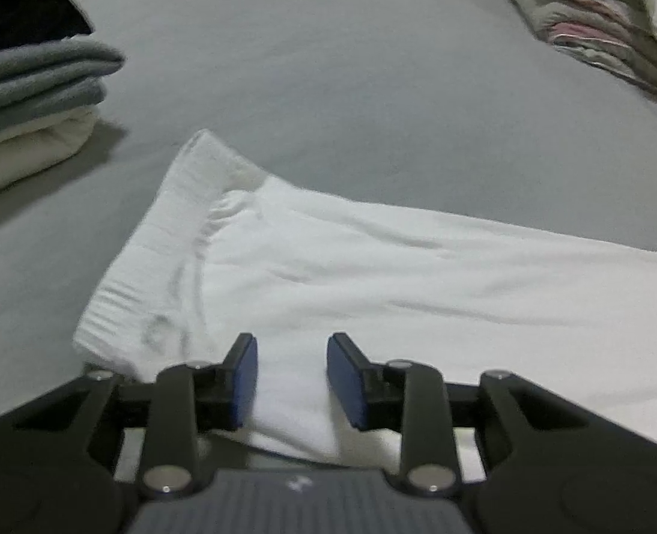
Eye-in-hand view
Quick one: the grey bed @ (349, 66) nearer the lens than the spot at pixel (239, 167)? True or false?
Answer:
False.
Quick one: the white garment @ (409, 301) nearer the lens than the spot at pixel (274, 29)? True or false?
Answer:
True.
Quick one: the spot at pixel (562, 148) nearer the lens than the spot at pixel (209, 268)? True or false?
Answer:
False.
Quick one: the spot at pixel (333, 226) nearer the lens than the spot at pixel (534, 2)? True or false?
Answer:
True.
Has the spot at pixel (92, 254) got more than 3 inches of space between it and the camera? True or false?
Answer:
True.
